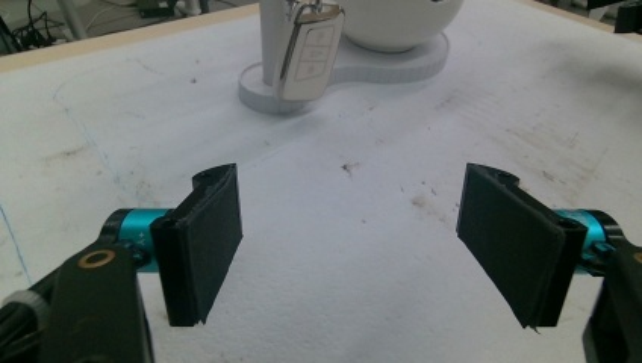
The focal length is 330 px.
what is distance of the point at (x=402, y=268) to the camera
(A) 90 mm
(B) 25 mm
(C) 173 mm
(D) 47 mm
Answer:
C
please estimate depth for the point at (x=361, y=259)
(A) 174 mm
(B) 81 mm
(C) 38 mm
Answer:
A
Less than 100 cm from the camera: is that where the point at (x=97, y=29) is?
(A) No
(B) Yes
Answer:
A
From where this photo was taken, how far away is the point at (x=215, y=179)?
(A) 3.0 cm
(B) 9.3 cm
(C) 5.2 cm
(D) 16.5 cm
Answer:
B
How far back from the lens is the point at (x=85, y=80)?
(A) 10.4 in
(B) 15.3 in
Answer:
A
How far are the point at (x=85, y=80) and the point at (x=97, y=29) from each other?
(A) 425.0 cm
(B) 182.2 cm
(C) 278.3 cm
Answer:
B
